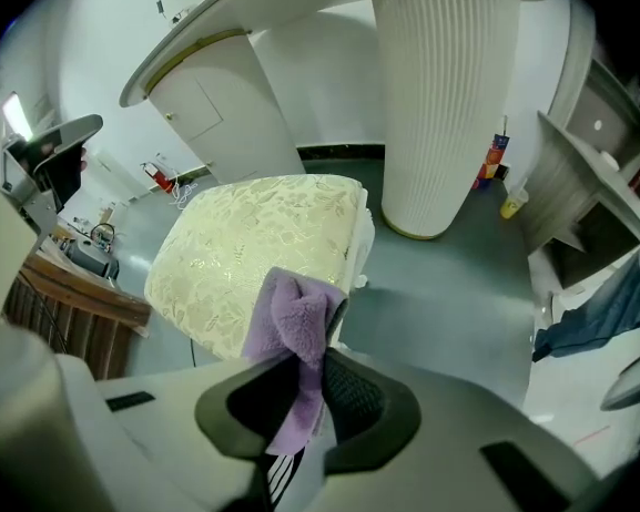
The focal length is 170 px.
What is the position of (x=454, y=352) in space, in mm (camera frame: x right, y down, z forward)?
(414, 289, 392)

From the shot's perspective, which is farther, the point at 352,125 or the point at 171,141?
the point at 171,141

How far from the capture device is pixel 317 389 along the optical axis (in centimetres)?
9.1

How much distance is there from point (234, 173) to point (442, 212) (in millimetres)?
740

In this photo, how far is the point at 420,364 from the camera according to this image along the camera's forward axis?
0.41 meters

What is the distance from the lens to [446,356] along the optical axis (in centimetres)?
39.5

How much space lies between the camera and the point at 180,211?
1191mm

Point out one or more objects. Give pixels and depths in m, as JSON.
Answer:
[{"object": "fluffy purple cloth", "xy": [298, 308], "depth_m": 0.094}]

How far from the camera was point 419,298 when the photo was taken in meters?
0.50

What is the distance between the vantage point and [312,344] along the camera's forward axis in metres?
0.09

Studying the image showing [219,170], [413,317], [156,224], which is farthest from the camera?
[156,224]

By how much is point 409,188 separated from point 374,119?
517mm

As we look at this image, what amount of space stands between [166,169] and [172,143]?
1.598 ft

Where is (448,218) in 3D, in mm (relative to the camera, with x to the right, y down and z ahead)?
(433, -128, 489)

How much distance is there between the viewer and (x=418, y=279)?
1.716 feet

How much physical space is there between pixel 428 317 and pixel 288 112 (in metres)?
1.11

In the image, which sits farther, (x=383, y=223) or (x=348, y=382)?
(x=383, y=223)

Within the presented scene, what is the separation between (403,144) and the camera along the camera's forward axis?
0.36m
